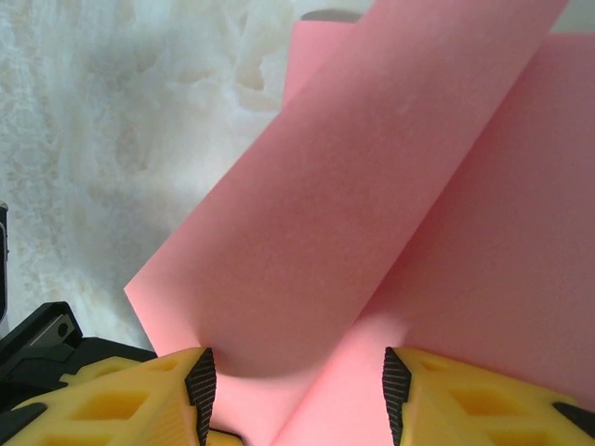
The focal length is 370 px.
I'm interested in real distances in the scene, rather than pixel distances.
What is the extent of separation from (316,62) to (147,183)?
112 millimetres

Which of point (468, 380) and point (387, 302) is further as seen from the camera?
point (387, 302)

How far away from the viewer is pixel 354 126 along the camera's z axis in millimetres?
69

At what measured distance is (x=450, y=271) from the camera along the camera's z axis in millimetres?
81

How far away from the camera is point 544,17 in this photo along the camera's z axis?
0.060 metres

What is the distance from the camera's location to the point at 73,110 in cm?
23.0

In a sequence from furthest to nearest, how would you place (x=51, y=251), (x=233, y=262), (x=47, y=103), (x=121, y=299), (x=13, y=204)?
(x=13, y=204)
(x=51, y=251)
(x=47, y=103)
(x=121, y=299)
(x=233, y=262)

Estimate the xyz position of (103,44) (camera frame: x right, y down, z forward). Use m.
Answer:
(-0.100, -0.095, 0.187)

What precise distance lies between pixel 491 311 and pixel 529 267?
0.041 feet

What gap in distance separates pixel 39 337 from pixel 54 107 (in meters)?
0.181

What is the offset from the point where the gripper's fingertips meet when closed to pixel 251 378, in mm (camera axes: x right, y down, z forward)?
(-13, 6, 5)

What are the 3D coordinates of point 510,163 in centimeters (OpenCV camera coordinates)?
(4.2, -1.3, 7.1)

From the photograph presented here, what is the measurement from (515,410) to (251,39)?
0.117 m

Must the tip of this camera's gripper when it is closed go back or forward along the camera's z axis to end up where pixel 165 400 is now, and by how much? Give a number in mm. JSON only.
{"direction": "back", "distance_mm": 28}

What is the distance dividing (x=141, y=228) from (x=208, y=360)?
11.8cm

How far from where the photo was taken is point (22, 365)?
0.128 metres

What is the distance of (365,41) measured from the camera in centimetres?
6.5

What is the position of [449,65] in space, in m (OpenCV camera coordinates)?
(0.026, -0.027, 0.062)

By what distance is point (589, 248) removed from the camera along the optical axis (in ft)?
0.212

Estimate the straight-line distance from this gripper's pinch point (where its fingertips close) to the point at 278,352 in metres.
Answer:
0.006

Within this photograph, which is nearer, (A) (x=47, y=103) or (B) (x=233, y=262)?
(B) (x=233, y=262)

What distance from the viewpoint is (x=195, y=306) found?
94 mm

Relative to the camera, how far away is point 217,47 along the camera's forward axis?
0.415 ft

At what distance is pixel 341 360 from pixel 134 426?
0.201 ft

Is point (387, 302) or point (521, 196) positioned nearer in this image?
point (521, 196)

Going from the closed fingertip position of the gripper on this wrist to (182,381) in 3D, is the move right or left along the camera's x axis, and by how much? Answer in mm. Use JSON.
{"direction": "left", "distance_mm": 24}

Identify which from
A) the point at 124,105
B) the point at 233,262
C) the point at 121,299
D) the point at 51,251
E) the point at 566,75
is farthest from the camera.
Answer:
the point at 51,251
